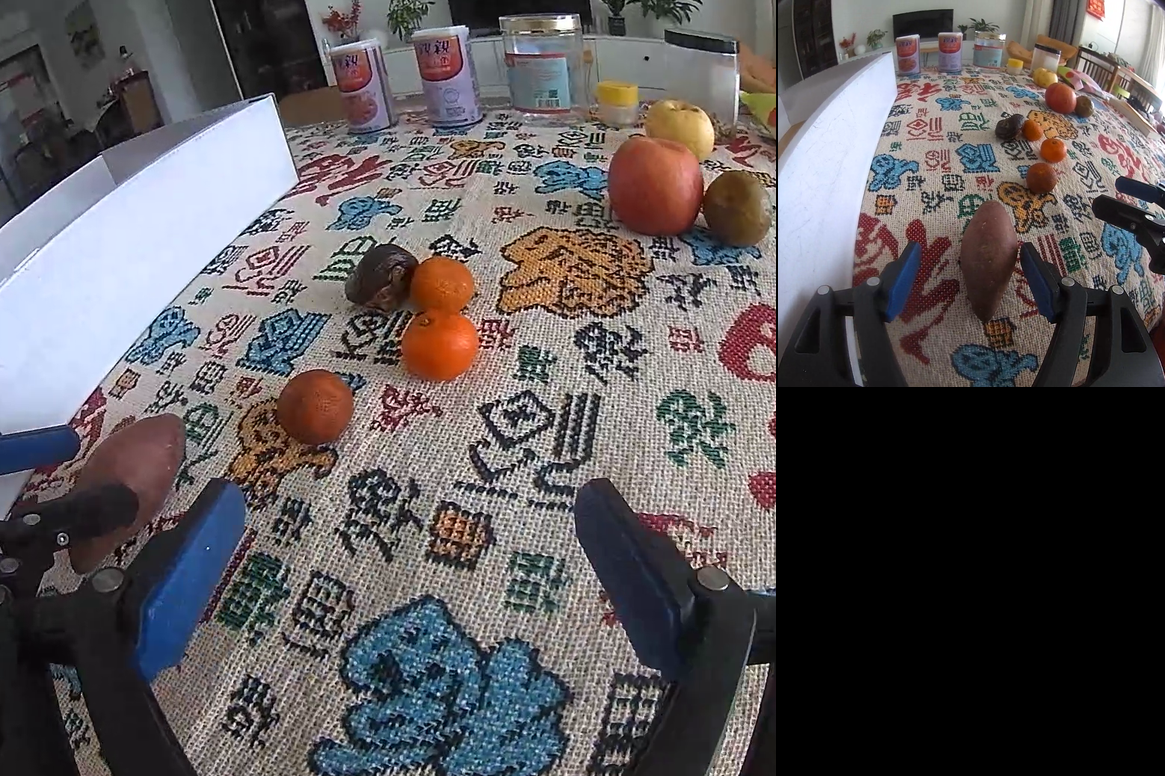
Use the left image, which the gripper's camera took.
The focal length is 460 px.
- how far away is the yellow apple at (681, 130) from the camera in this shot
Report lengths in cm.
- approximately 30.9 cm
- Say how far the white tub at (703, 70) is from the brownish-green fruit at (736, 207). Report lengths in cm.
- approximately 24.5 cm
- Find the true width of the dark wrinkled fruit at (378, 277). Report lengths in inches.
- approximately 1.2 in
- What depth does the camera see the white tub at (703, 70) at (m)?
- approximately 0.321 m
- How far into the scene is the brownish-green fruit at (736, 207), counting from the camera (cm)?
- approximately 21.3 cm
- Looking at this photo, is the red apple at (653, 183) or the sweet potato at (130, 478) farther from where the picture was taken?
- the red apple
